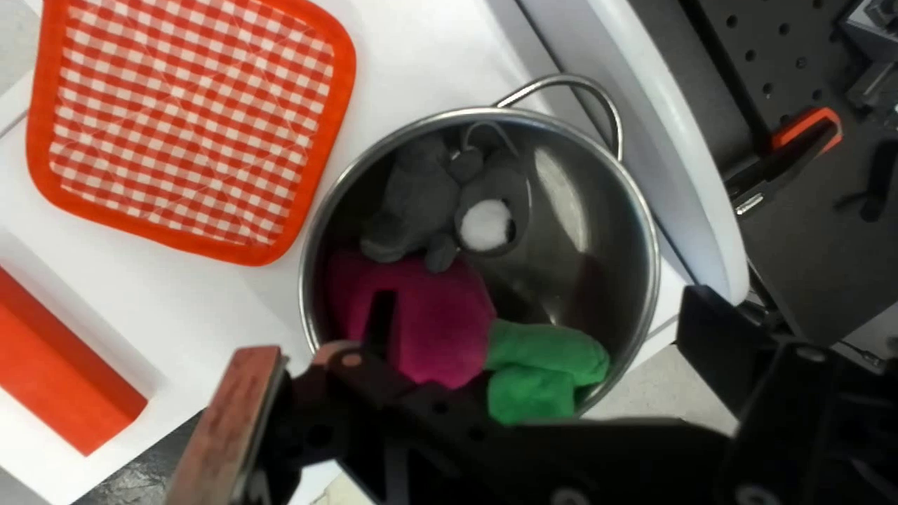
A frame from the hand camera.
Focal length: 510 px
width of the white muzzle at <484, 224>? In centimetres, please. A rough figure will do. 2 centimetres
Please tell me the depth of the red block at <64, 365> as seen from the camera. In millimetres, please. 212 millimetres
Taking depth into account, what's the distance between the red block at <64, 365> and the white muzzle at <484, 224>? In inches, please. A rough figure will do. 7 inches
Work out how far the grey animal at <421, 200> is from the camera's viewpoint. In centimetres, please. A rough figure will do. 19 centimetres
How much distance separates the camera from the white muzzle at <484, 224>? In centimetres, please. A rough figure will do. 20 centimetres
